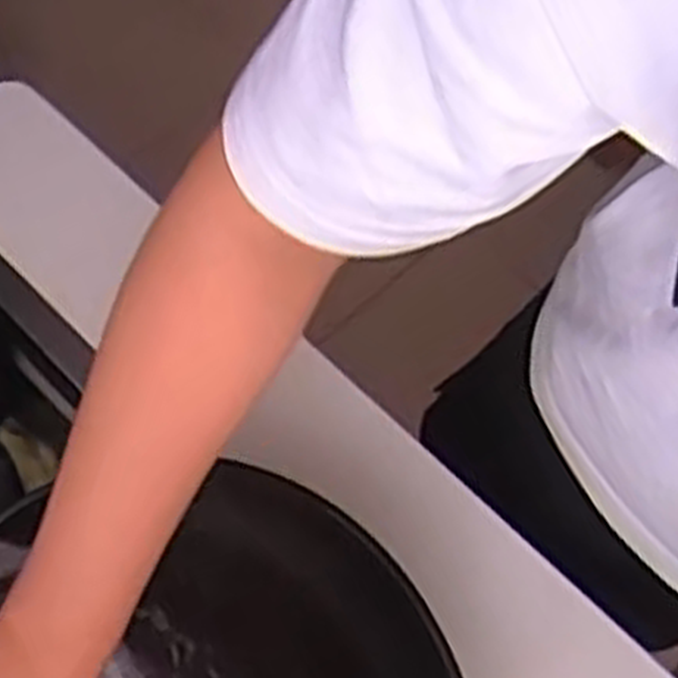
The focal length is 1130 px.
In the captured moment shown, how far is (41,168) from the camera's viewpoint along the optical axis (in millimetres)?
711

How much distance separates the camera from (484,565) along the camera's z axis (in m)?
0.64

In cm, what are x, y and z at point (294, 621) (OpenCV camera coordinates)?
(-2.4, 15.3, 61.3)

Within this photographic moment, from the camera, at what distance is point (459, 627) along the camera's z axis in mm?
646

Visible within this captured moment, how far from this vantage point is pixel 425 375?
0.83 metres

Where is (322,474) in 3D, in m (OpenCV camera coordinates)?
(-0.010, 0.078, 0.656)

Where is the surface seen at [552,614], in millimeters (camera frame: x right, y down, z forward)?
(113, 148, 625)

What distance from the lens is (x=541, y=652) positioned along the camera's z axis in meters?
0.63

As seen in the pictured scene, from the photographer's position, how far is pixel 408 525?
2.145 feet

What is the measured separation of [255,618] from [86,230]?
0.952ft

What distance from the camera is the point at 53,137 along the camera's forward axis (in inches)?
28.14

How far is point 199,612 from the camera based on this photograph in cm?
61.2

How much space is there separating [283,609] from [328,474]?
0.274 ft

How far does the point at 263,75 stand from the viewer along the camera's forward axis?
39.0cm

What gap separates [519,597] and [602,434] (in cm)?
11.7

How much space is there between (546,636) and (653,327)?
0.21 metres
